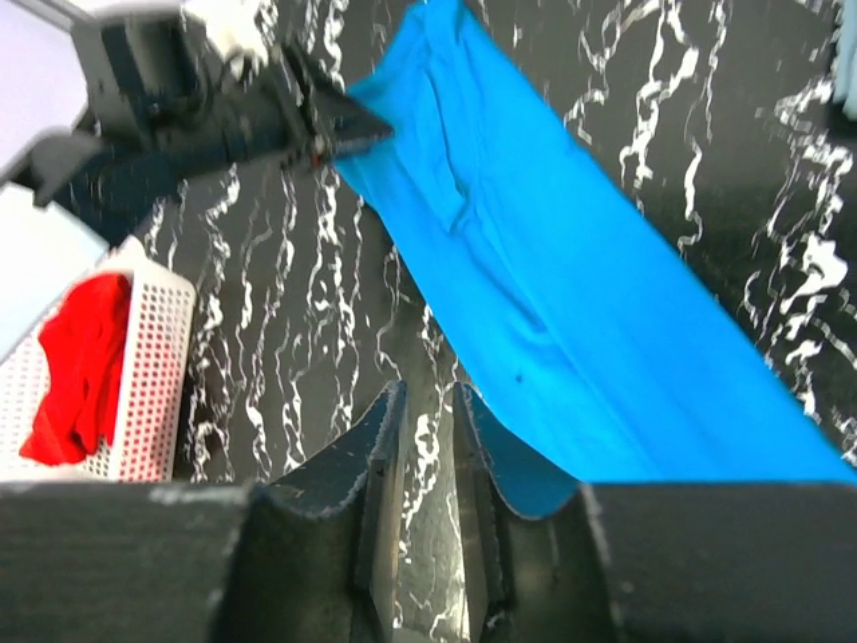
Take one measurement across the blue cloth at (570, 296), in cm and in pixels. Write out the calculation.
True size ≈ 19.6 cm
Endpoints: (473, 377), (651, 229)
Size in pixels = sqrt((651 - 473)^2 + (377 - 229)^2) = 231 px
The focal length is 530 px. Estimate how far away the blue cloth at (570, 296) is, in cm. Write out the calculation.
Depth = focal length * true size / size in pixels = 530 * 19.6 / 231 = 45.0 cm
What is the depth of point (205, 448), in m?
0.62
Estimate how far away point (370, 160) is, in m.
0.54
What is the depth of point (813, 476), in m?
0.36
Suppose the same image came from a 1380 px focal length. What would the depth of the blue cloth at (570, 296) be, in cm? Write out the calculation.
Depth = focal length * true size / size in pixels = 1380 * 19.6 / 231 = 117.1 cm
